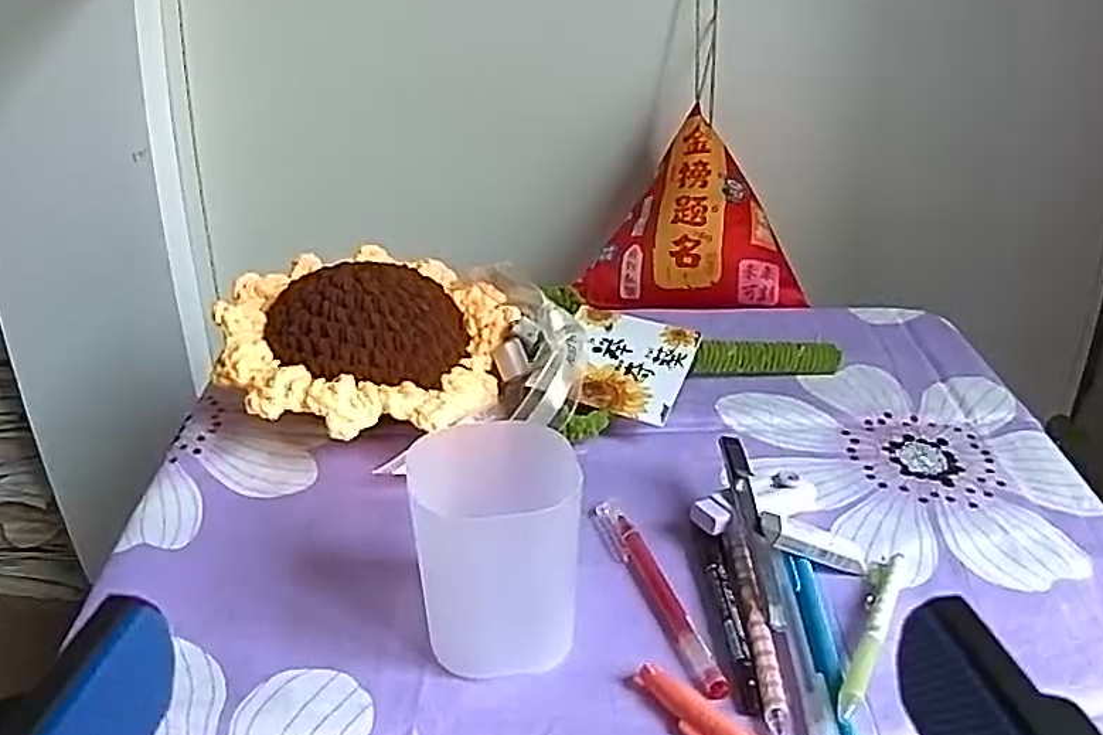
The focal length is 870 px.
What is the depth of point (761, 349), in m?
0.602
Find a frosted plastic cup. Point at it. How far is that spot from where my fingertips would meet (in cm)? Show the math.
Where the fingertips would meet: pixel (546, 583), depth ~ 13.1 cm
Frosted plastic cup: pixel (490, 489), depth ~ 38.1 cm
Ahead = object depth - fingertip depth = 38.1 - 13.1 = 25.0 cm
Right of the fingertips ~ -2.5 cm
Down from the fingertips ~ 2.4 cm
Distance = sqrt(ahead**2 + right**2 + down**2) = sqrt(25.0**2 + (-2.5)**2 + 2.4**2) = 25.2 cm
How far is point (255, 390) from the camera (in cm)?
50.5
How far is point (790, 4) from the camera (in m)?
0.779
